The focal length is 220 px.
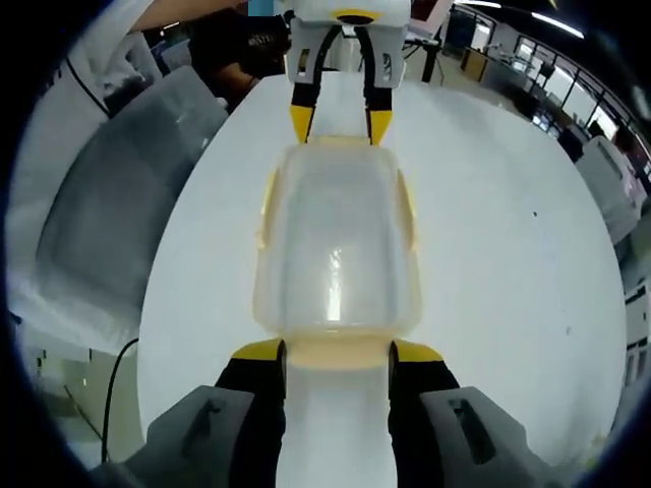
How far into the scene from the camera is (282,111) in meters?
0.355

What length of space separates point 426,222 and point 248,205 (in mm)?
216

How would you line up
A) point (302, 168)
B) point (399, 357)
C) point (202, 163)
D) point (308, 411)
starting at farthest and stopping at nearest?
point (202, 163) → point (302, 168) → point (308, 411) → point (399, 357)

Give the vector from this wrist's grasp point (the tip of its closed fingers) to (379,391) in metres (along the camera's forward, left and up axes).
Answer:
(0.032, -0.030, -0.075)

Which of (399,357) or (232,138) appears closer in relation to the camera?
(399,357)

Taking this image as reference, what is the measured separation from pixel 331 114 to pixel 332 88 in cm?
14.1

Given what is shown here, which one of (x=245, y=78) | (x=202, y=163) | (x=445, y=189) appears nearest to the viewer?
(x=445, y=189)

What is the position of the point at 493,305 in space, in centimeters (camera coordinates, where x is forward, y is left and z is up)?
(19.0, -18.2, -6.7)

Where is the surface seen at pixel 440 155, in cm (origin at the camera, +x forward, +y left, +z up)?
(29.7, -17.3, 15.0)

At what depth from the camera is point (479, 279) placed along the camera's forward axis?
0.674 feet

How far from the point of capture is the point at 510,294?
19.5 cm

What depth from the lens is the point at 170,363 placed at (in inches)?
6.28

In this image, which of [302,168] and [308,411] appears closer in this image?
[308,411]

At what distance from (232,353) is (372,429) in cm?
15.1

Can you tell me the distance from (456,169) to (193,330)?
1.353ft

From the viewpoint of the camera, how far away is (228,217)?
0.241 metres

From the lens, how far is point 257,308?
0.607 ft

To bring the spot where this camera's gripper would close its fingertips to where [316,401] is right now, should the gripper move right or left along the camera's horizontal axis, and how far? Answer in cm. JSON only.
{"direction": "left", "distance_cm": 2.7}

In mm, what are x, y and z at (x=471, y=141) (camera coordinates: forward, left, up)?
(327, -272, 209)

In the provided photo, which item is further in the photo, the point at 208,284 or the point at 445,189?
the point at 445,189

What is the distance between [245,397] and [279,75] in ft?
2.344

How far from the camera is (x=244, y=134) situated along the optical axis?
0.322 metres

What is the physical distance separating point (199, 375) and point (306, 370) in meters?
0.114

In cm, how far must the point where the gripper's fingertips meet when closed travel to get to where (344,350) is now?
1.7

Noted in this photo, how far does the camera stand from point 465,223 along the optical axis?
0.239 metres

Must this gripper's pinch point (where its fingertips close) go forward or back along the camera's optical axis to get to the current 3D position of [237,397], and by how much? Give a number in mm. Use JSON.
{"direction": "back", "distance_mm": 70}

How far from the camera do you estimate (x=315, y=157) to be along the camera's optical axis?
0.203 meters
